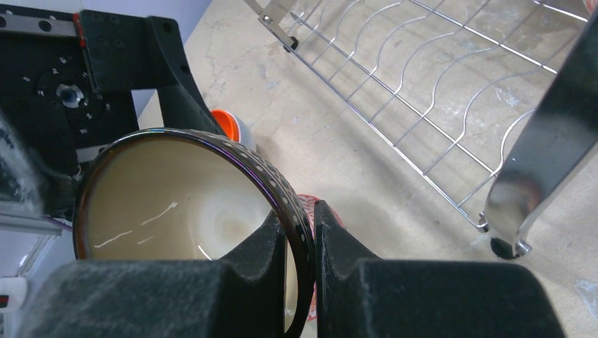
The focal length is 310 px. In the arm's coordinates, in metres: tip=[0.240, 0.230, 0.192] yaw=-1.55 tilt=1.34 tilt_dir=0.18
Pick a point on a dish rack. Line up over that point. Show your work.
Dish rack: pixel (438, 67)
Going straight down, the gripper lands at: (412, 250)
Gap right in the image ≈ 0.056 m
Gap up in the image ≈ 0.184 m
Image right, in the arm's axes = (cos(yaw), sin(yaw)) = (cos(-1.55), sin(-1.55)) = (0.021, -1.000)
Image up, in the arm's axes = (-sin(yaw), cos(yaw)) = (1.000, 0.021)
Move = gap right × image right + gap up × image up = 0.056 × (0.021, -1.000) + 0.184 × (1.000, 0.021) = (0.185, -0.052) m
Target = tip + move = (0.240, 0.230) + (0.185, -0.052) = (0.425, 0.178) m
Distance to move = √(0.185² + (-0.052)²) = 0.192 m
Lined up before the move (within 0.02 m)? 0.192 ≥ 0.02, so no
